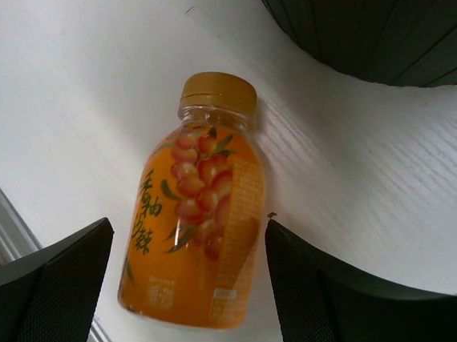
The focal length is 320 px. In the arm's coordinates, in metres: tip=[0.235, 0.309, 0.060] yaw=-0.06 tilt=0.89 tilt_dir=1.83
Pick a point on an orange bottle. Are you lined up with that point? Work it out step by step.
Orange bottle: at (188, 267)
Where the gripper would land, going straight down: (187, 227)
Gap right in the image ≈ 0.010 m
Gap up in the image ≈ -0.012 m
Image right, in the arm's axes = (cos(yaw), sin(yaw)) = (cos(-0.06), sin(-0.06)) = (0.998, -0.060)
Image up, in the arm's axes = (-sin(yaw), cos(yaw)) = (0.060, 0.998)
Move = gap right × image right + gap up × image up = 0.010 × (0.998, -0.060) + (-0.012) × (0.060, 0.998) = (0.009, -0.013) m
Target = tip + move = (0.235, 0.309) + (0.009, -0.013) = (0.244, 0.296) m
Length of the move = √(0.009² + (-0.013)²) = 0.016 m
Lined up (within 0.02 m)? 0.016 < 0.02, so yes
